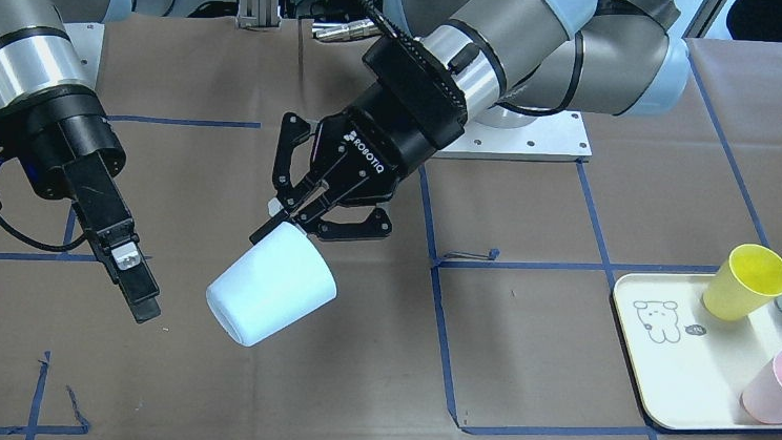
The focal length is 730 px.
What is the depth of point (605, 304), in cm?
96.2
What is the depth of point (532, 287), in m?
0.979
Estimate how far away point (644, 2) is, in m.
0.648
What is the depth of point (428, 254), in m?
0.990
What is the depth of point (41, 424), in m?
0.848
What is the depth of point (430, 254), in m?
0.990
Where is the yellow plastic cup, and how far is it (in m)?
(755, 276), 0.938 m
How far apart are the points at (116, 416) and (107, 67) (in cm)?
58.8
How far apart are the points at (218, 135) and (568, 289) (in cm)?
54.5
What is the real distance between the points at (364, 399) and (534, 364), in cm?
22.1
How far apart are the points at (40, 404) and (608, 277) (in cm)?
74.7
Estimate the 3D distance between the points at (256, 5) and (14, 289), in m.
0.586
